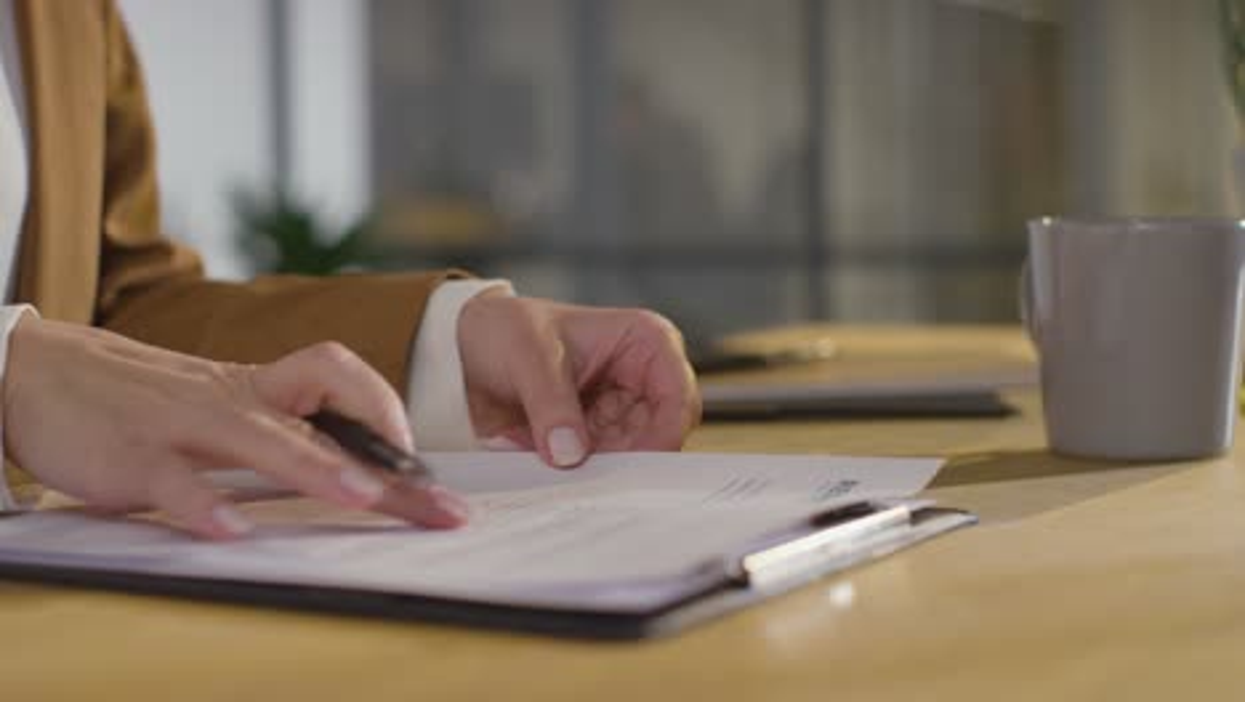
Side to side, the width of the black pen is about 1.3 cm.
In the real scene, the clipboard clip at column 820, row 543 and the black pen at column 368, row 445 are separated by 19.6 cm, point to point.
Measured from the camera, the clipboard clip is 111.6 cm away.
